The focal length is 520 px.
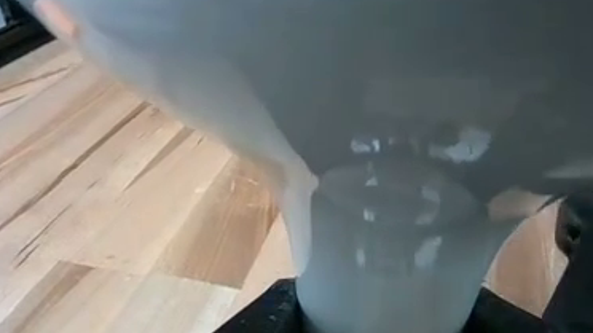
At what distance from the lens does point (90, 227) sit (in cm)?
24.3

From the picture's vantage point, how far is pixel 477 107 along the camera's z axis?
51mm

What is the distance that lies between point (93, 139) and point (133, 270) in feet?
0.369

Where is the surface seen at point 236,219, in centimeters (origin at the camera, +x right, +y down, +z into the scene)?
(-2.8, 2.5, 24.7)

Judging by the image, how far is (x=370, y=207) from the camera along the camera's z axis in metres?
0.063

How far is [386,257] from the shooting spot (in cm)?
6.7

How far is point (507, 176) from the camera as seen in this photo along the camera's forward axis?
0.056 meters

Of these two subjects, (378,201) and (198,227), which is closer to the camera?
(378,201)

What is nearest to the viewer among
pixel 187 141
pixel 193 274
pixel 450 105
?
pixel 450 105

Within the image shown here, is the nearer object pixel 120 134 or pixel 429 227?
pixel 429 227

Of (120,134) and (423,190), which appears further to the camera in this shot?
(120,134)

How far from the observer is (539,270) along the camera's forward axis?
21.4 cm

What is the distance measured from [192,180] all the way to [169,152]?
0.031 meters

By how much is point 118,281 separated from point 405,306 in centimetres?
17.2

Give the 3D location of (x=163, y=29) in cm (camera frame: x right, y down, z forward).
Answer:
(-1.4, -1.4, 5.7)

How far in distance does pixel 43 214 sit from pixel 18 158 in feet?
0.182

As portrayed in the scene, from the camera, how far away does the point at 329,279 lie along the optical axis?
7.4 cm

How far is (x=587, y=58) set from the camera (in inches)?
1.77

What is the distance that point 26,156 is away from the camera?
0.289 m

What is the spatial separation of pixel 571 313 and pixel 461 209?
0.117 meters

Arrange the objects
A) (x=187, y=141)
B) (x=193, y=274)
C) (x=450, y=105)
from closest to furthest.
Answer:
1. (x=450, y=105)
2. (x=193, y=274)
3. (x=187, y=141)

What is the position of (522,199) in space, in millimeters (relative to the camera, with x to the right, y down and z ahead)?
(27, 4, 60)

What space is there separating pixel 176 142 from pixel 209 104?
24.5 centimetres
